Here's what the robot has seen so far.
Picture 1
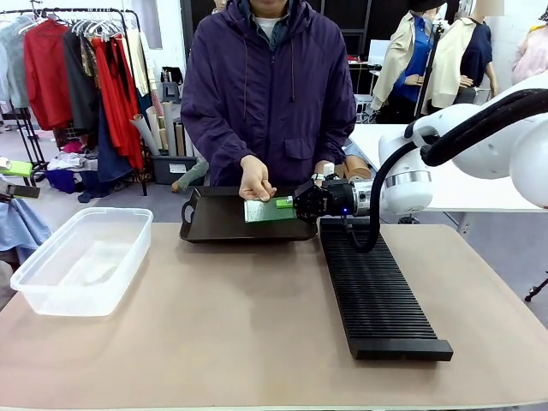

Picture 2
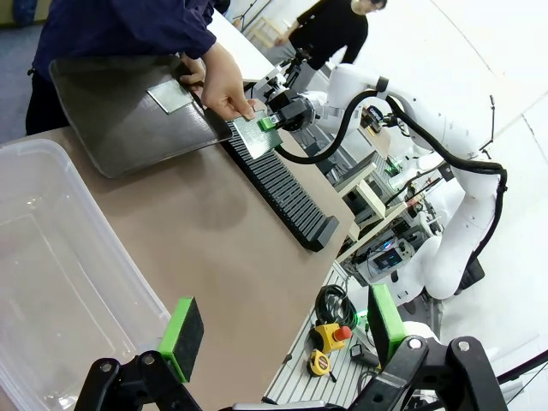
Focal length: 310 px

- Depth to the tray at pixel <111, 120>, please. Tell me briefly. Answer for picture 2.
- Close to 519 millimetres.
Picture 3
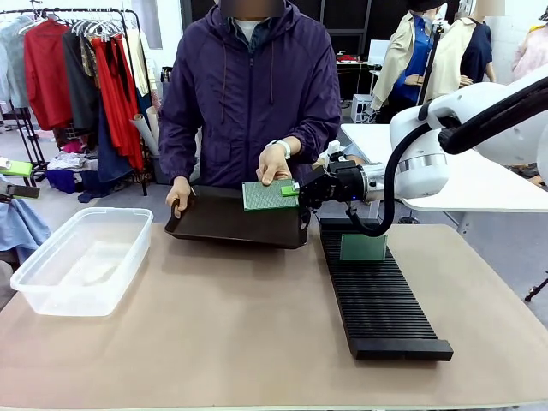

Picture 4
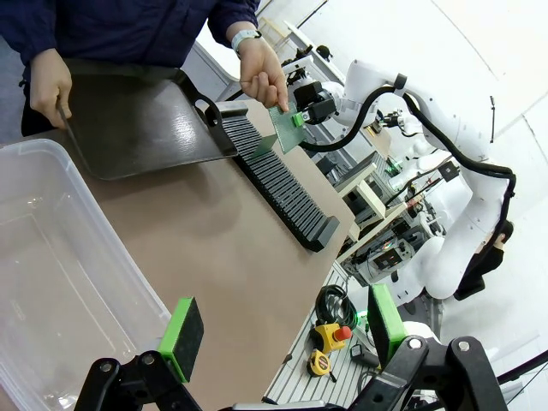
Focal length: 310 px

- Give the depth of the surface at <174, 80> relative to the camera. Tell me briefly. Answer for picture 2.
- Looks like 693 millimetres.
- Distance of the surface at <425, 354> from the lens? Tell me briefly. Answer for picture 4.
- Looks like 86 millimetres.
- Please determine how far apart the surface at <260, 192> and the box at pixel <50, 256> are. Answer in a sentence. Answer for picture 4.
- It comes to 540 millimetres.
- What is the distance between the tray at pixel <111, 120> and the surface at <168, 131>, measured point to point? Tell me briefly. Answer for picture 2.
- Approximately 128 millimetres.
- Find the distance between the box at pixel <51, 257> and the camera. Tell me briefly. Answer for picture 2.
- Close to 346 millimetres.
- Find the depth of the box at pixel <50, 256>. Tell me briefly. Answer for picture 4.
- Close to 345 millimetres.
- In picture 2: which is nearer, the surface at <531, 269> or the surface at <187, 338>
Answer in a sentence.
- The surface at <187, 338> is the nearer one.
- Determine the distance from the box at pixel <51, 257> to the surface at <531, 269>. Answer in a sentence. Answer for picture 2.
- That's roughly 3640 millimetres.
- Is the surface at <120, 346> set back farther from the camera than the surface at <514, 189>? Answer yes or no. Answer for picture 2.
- no
